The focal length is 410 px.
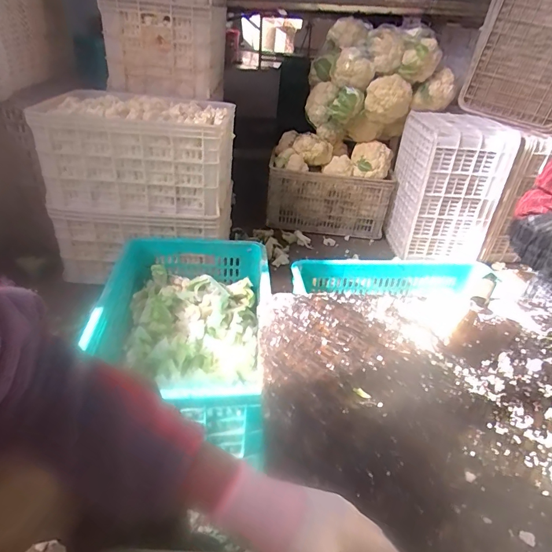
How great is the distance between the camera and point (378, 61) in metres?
1.634

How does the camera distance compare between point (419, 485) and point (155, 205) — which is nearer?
point (419, 485)

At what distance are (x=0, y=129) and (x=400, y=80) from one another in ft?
4.529

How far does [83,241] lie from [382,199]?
1.130 meters

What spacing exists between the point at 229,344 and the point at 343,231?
0.920 meters

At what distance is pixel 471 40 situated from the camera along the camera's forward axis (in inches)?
78.75

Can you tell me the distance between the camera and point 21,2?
49.22 inches

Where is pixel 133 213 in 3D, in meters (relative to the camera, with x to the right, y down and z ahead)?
(-0.418, -0.184, 1.208)

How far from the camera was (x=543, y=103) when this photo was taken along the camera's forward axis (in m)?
1.483

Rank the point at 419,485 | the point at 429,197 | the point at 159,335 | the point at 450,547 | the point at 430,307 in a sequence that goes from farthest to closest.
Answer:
the point at 429,197 → the point at 159,335 → the point at 430,307 → the point at 419,485 → the point at 450,547

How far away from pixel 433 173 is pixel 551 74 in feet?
1.666

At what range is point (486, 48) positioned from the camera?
1.438 metres

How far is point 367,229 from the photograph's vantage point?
175.2 centimetres

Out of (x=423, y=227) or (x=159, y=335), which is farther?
(x=423, y=227)

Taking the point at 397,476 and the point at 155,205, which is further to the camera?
the point at 155,205

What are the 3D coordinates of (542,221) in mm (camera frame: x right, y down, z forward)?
(701, -144, 1085)

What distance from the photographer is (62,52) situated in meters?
1.527

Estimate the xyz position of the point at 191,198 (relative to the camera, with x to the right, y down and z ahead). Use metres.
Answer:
(-0.243, -0.222, 1.182)

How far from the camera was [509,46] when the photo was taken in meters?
1.434

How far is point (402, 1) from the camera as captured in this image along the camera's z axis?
1704 mm

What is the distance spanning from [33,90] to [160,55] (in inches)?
15.91

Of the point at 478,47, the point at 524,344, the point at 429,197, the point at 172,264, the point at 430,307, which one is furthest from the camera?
the point at 478,47

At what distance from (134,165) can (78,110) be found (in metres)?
0.197
